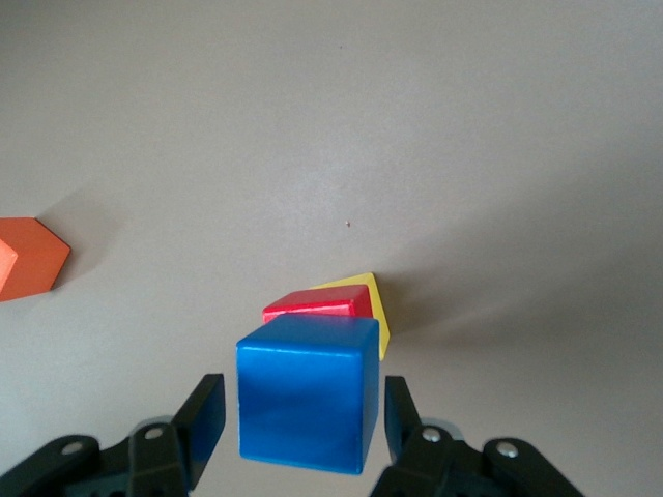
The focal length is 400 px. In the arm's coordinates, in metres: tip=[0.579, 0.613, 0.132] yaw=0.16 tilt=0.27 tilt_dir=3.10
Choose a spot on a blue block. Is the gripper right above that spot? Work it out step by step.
Blue block: at (307, 367)
Going straight down, the gripper lands at: (307, 395)
Gap right in the picture: about 0.006 m
Gap up in the picture: about 0.018 m
Picture right, in the arm's axes = (cos(yaw), sin(yaw)) = (cos(0.16), sin(0.16)) = (0.987, 0.159)
Picture up, in the arm's axes = (-sin(yaw), cos(yaw)) = (-0.159, 0.987)
Move = gap right * picture right + gap up * picture up = 0.006 * (0.987, 0.159) + 0.018 * (-0.159, 0.987) = (0.003, 0.019) m
Target = tip + move = (0.579, 0.613) + (0.003, 0.019) = (0.582, 0.632) m
Distance to move = sqrt(0.003^2 + 0.019^2) = 0.019 m
Lined up (within 0.02 m)? 0.019 < 0.02, so yes
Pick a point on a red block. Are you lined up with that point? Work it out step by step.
Red block: at (339, 300)
Going straight down, the gripper lands at: (307, 395)
Gap right in the picture: about 0.004 m
Gap up in the picture: about 0.033 m
Picture right, in the arm's axes = (cos(yaw), sin(yaw)) = (cos(0.16), sin(0.16)) = (0.987, 0.159)
Picture up, in the arm's axes = (-sin(yaw), cos(yaw)) = (-0.159, 0.987)
Move = gap right * picture right + gap up * picture up = 0.004 * (0.987, 0.159) + 0.033 * (-0.159, 0.987) = (-0.001, 0.033) m
Target = tip + move = (0.579, 0.613) + (-0.001, 0.033) = (0.578, 0.646) m
Distance to move = sqrt((-0.001)^2 + 0.033^2) = 0.033 m
Lined up (within 0.02 m)? 0.033 >= 0.02, so no
